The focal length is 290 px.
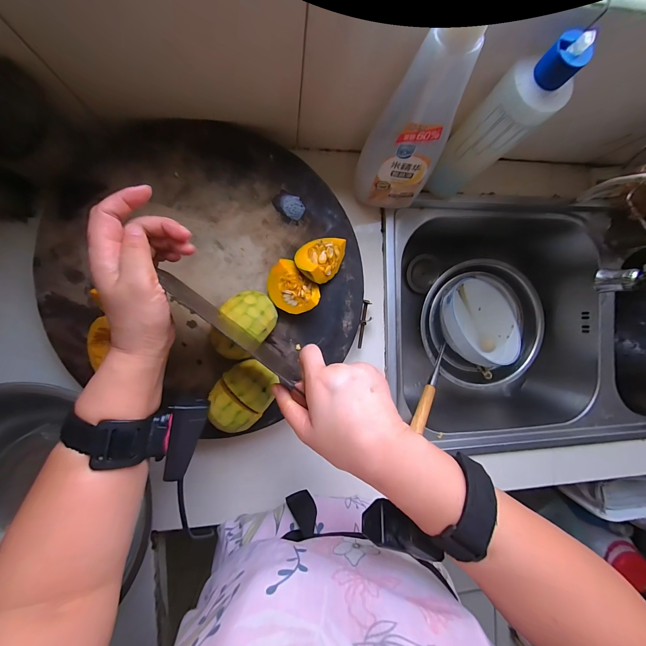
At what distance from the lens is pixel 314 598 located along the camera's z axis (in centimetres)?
21.8

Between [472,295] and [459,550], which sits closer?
[459,550]

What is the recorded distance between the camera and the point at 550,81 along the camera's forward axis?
266mm

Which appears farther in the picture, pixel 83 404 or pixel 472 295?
pixel 472 295

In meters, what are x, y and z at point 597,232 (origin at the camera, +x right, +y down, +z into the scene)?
(0.480, -0.159, 0.509)

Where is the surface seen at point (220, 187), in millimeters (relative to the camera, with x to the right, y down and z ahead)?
(-131, -173, 372)

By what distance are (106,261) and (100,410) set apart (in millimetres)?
114

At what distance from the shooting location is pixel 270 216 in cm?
38.1

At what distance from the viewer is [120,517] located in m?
0.23

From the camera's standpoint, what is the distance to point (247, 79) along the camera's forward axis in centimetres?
41.3

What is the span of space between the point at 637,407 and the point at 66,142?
974mm

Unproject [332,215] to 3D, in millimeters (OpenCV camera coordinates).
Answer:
(13, -144, 391)

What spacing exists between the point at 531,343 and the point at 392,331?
0.37m

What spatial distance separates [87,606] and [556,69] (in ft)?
1.82

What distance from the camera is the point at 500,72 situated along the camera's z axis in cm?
29.5

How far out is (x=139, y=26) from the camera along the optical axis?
321mm

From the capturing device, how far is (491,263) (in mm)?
593

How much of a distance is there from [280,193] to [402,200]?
173mm

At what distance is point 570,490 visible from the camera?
0.69m

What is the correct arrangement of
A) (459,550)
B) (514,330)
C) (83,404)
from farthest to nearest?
1. (514,330)
2. (83,404)
3. (459,550)

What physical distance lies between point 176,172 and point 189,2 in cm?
18.3

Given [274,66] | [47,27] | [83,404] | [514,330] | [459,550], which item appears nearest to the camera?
[459,550]

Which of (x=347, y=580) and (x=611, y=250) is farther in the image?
(x=611, y=250)
